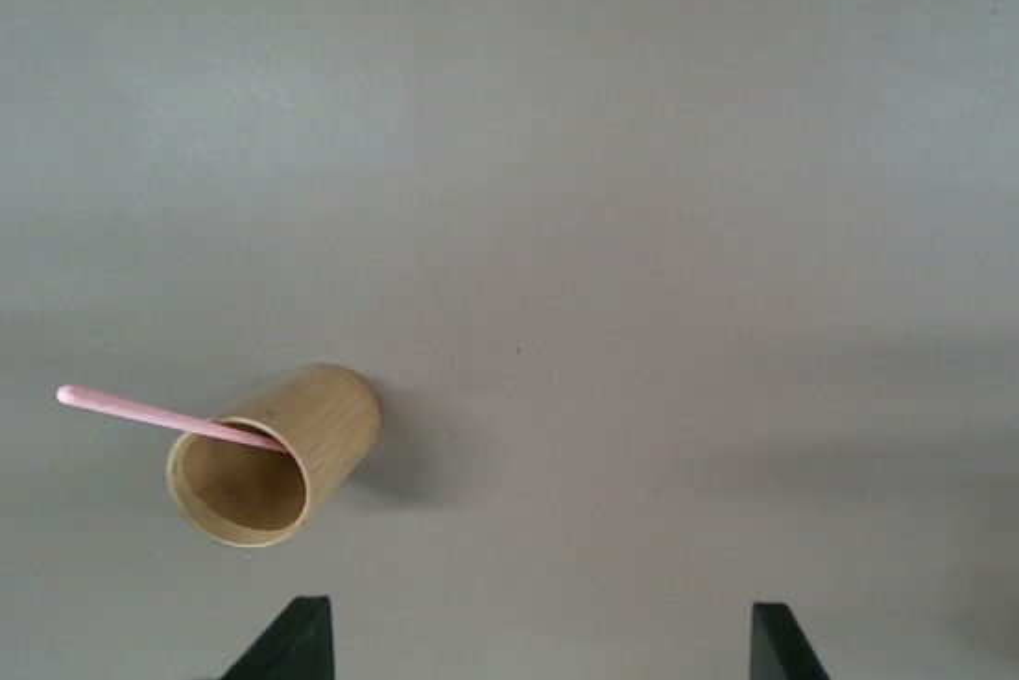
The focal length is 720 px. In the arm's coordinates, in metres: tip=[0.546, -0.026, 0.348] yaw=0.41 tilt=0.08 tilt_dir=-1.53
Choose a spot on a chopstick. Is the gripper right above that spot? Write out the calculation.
Chopstick: at (148, 414)
Where the gripper would land: (589, 348)
Error right in the image ~ -0.209 m
Error up in the image ~ 0.000 m
Image right, in the arm's axes = (cos(yaw), sin(yaw)) = (cos(0.41), sin(0.41)) = (0.917, 0.399)
Image up, in the arm's axes = (-sin(yaw), cos(yaw)) = (-0.399, 0.917)
Move = error right * image right + error up * image up = -0.209 * (0.917, 0.399) + 0.000 * (-0.399, 0.917) = (-0.192, -0.083) m
Goal = tip + move = (0.546, -0.026) + (-0.192, -0.083) = (0.354, -0.109) m
Length of the move = sqrt((-0.192)**2 + (-0.083)**2) = 0.209 m
Lined up (within 0.02 m)? 0.209 >= 0.02, so no
